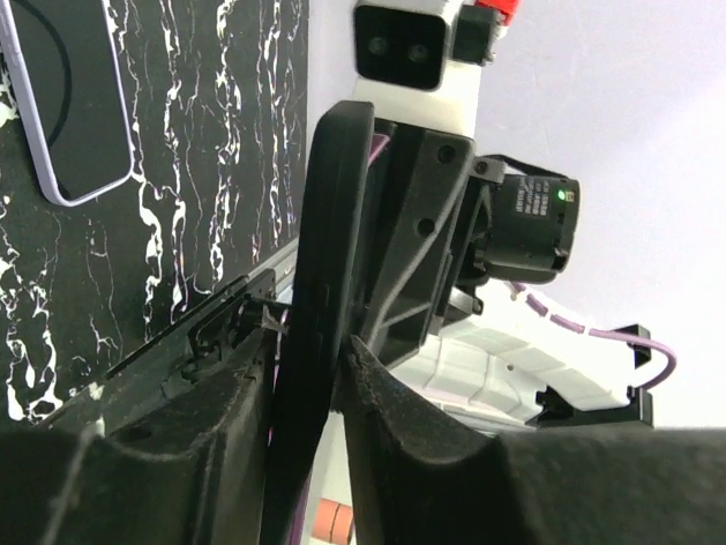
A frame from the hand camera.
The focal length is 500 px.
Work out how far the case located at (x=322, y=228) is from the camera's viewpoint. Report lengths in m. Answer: 0.115 metres.
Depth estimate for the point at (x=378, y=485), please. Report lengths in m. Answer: 0.070 metres.
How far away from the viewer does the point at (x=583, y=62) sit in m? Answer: 0.648 metres.
